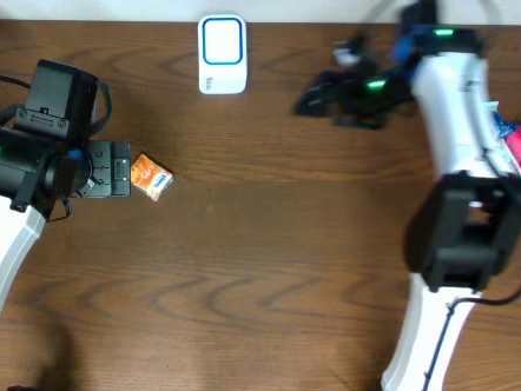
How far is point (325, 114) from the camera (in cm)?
78.6
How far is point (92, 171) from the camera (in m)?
0.572
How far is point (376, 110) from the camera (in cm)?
77.4
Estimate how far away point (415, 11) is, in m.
0.712
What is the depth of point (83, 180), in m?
0.552
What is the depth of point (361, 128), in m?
0.862
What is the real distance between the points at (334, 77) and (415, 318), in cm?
36.3
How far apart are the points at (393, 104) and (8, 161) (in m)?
0.559
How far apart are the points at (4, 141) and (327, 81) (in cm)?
51.7
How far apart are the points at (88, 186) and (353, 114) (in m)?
0.412
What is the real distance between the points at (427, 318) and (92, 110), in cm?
43.1
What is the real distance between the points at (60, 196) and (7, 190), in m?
0.055
